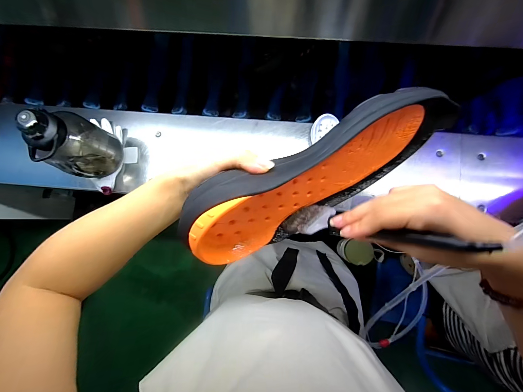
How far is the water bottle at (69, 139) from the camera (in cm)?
56.0
